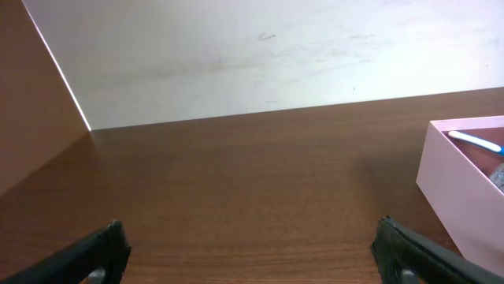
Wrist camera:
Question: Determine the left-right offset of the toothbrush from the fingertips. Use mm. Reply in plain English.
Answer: 251 mm right, approximately.

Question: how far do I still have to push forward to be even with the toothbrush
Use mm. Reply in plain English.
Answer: 188 mm.

